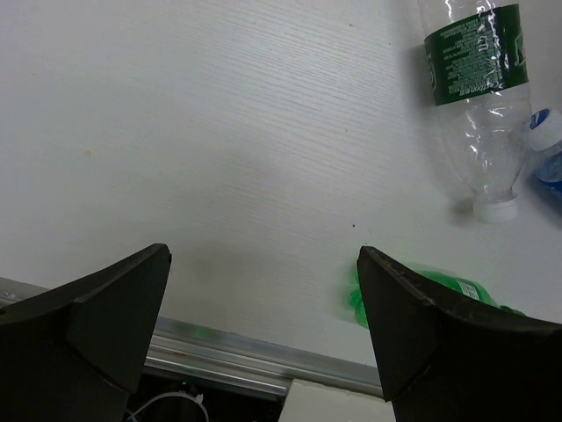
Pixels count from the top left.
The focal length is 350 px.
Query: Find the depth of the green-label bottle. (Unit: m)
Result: 0.242m.
